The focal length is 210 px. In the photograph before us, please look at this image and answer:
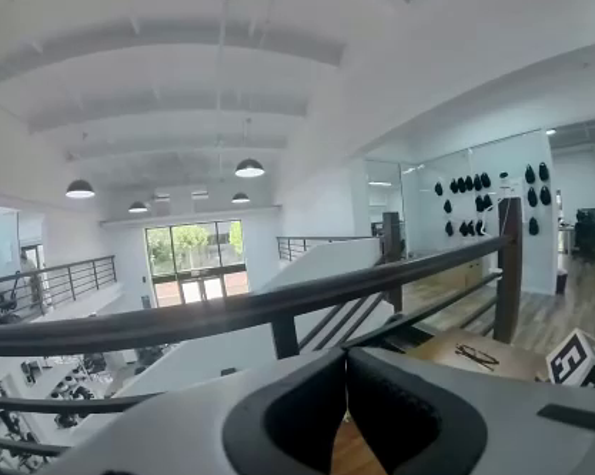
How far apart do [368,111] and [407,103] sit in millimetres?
658

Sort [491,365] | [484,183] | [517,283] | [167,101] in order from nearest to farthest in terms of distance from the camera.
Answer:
[491,365]
[517,283]
[484,183]
[167,101]

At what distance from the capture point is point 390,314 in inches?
93.54

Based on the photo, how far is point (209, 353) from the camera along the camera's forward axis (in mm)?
1899

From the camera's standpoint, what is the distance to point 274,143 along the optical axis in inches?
212.01

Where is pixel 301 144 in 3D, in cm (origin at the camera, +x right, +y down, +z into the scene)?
(4.8, -201.5, 452.5)

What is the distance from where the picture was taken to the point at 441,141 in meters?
3.085

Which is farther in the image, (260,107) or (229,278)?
(229,278)

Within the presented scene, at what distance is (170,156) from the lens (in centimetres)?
532.8

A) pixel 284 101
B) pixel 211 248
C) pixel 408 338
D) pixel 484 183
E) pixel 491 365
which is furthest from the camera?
pixel 211 248

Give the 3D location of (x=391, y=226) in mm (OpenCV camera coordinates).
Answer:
(1080, -139, 2323)

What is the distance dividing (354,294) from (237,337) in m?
1.752

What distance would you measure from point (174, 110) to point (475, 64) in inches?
169.94

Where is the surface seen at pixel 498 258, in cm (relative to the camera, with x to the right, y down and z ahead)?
(123.7, 12.9, 97.8)

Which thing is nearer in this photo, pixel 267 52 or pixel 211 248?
pixel 267 52

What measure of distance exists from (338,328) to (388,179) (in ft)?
10.590

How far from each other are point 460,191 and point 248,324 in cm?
394.0

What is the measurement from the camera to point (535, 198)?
182.1 cm

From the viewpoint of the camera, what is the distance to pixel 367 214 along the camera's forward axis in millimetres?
3484

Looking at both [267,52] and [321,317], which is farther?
[267,52]

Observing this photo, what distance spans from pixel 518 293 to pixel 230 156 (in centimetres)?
623.9

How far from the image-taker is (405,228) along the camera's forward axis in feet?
12.387

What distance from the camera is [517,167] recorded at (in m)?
2.028
